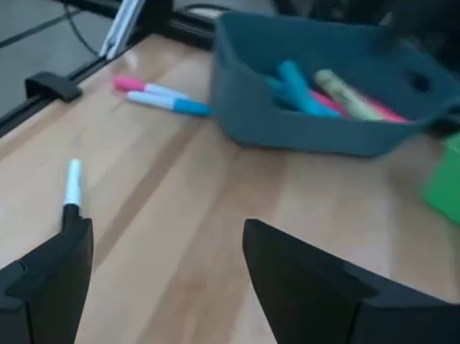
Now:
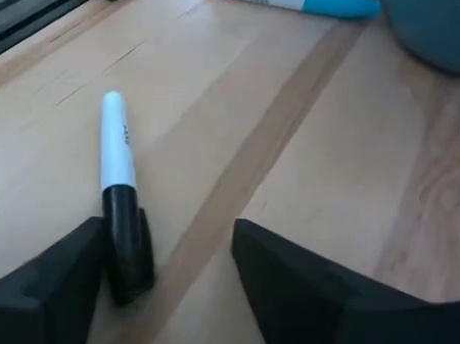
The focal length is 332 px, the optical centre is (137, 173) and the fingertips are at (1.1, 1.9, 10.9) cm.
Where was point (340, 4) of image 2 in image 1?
[193, 107]
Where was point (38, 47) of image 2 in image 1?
[26, 131]
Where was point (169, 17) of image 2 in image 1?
[100, 113]
